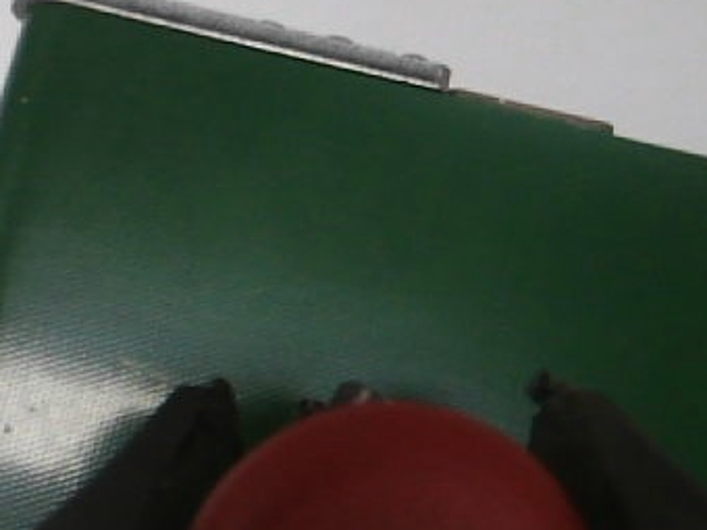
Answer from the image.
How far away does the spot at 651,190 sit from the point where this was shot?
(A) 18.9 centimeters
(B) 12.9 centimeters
A
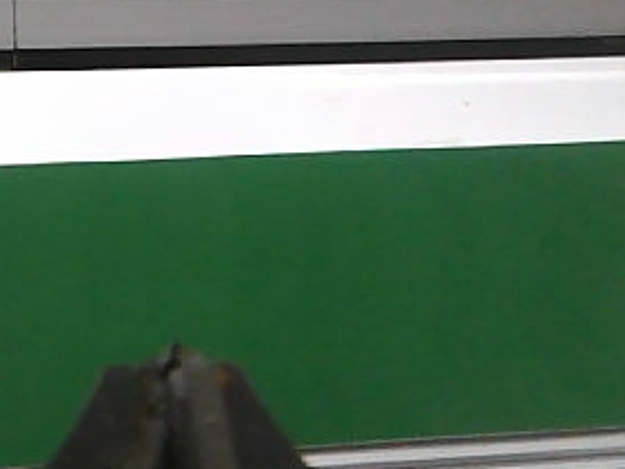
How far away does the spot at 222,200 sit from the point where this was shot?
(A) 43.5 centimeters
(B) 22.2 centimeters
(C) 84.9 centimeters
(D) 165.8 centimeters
A
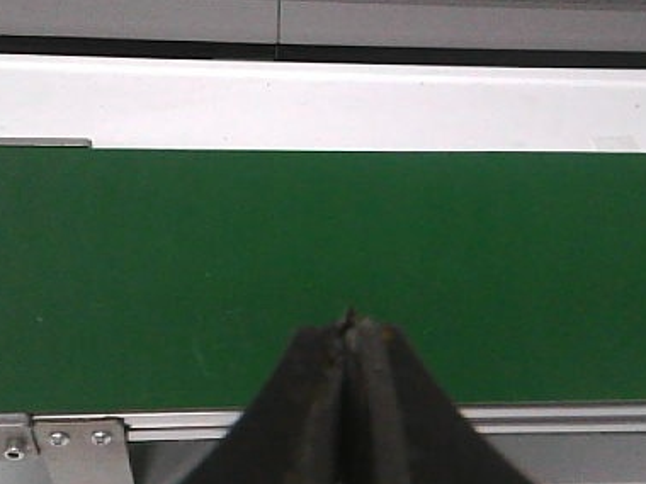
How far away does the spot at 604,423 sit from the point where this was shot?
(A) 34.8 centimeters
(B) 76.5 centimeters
A
